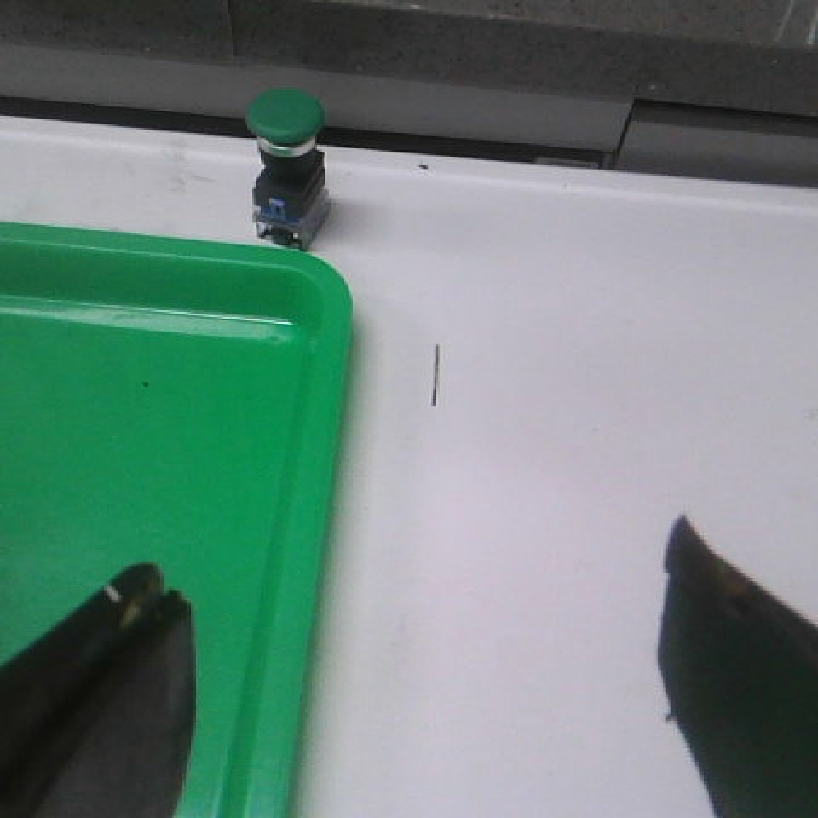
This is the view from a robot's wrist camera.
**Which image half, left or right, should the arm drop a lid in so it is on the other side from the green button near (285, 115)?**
Right.

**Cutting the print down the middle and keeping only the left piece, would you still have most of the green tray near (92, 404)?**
Yes.

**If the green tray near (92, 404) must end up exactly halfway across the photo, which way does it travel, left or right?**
Right.

